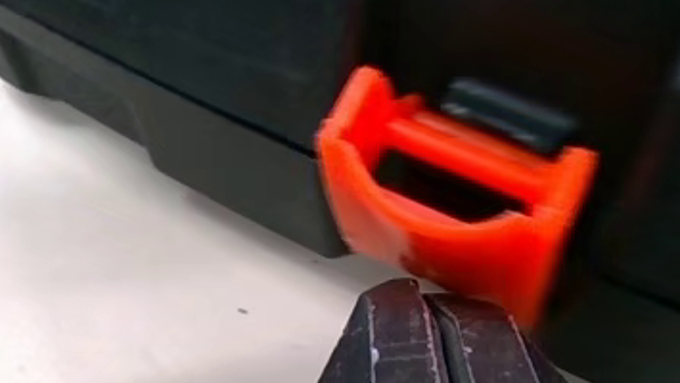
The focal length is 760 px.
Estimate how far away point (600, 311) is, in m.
0.10
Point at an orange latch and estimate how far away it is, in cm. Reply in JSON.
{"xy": [497, 257], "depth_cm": 8.1}
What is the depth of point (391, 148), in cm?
9.0
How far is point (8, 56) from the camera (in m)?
0.14
